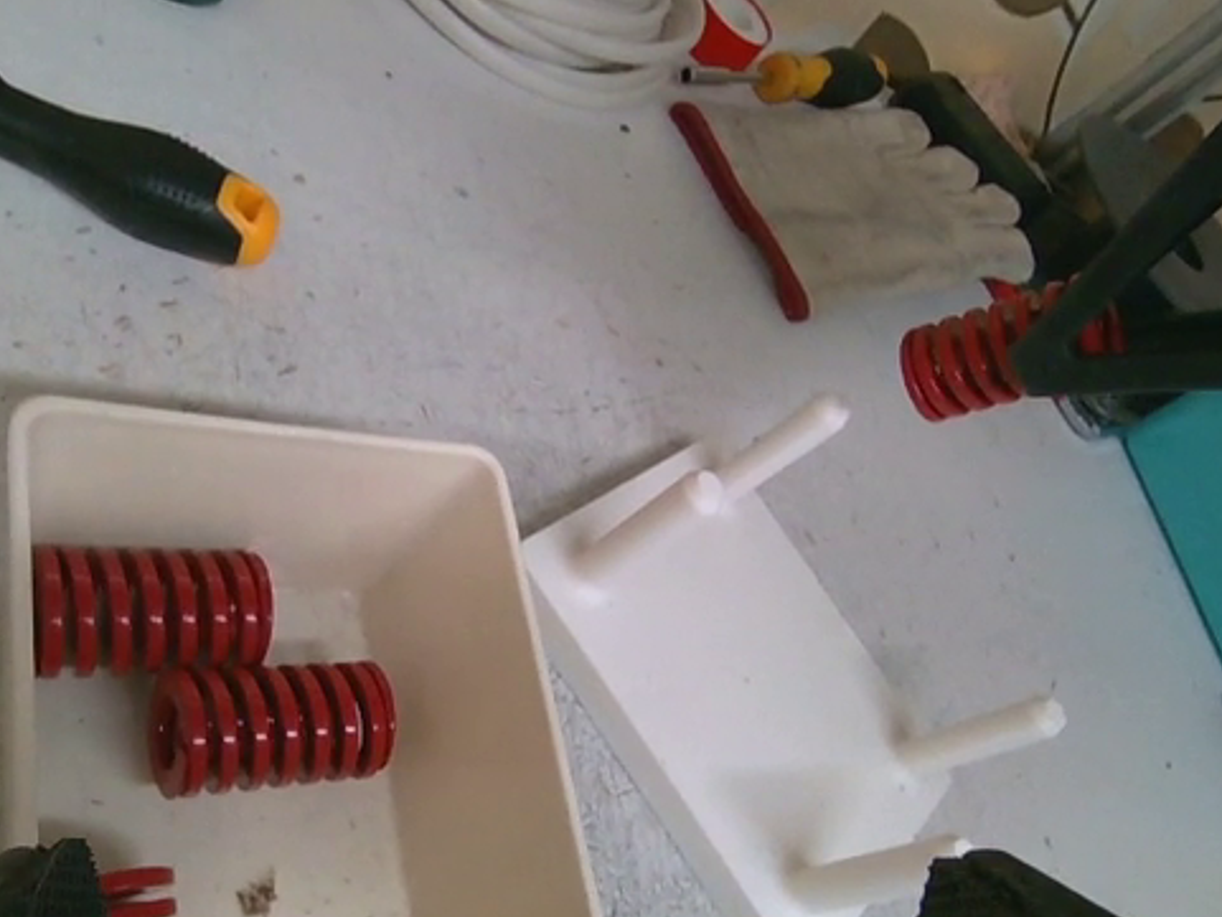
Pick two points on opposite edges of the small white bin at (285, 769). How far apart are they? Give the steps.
Physical size ≈ 10.8 cm
Endpoints: (9, 830), (553, 710)
Size in the image = √((553 − 9)² + (830 − 710)²) = 557 px
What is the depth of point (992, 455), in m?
0.53
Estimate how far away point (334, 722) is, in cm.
23.6
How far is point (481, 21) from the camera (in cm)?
42.2
